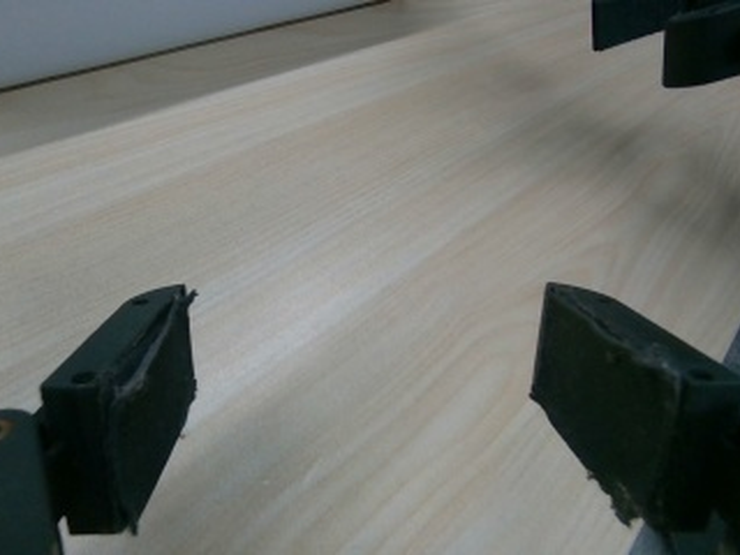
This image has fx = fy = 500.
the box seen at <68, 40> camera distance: 18 centimetres
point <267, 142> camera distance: 21 centimetres
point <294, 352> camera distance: 16 centimetres
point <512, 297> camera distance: 21 centimetres
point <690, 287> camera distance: 25 centimetres
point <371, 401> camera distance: 16 centimetres
